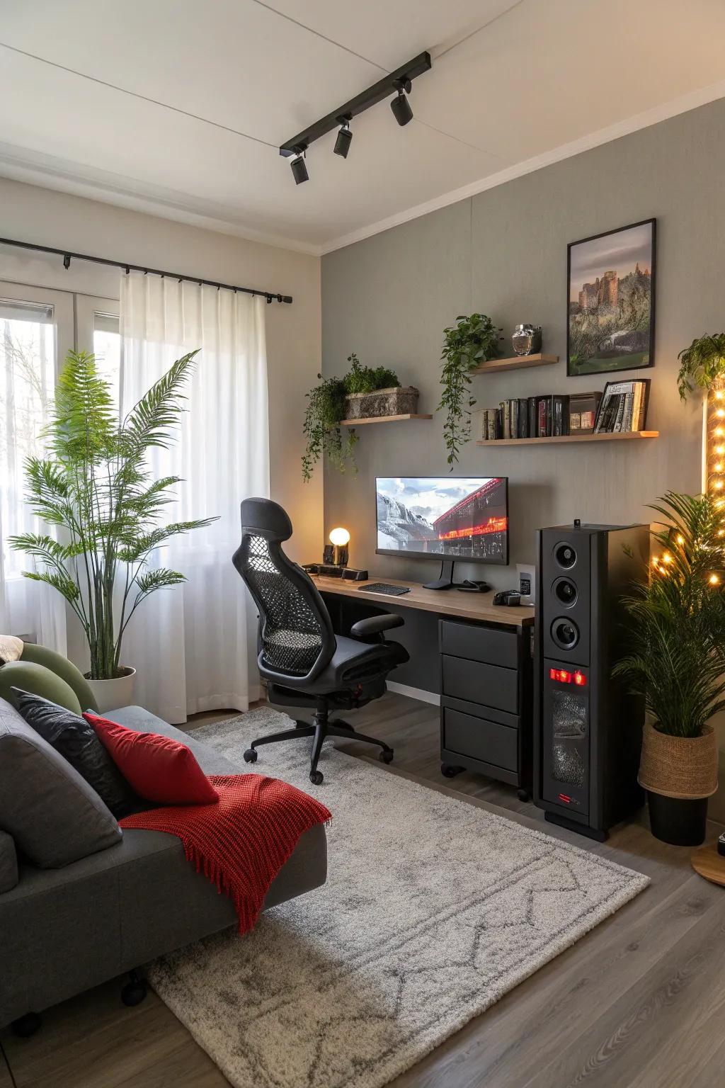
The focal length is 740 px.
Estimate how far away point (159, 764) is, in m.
1.950
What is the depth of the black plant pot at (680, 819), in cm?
263.5
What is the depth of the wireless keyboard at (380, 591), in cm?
379.3
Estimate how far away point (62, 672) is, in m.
2.865
